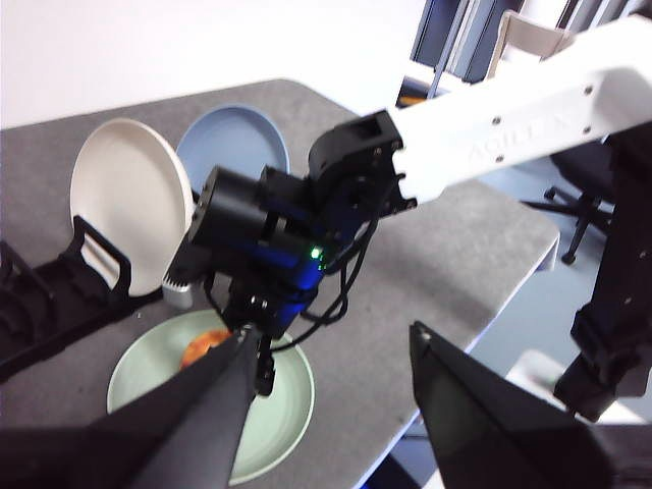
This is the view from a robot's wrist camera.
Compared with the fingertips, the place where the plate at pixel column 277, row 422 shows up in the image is lower.
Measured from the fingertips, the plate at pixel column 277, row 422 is 37.9 cm away.
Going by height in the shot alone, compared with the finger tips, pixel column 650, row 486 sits lower.
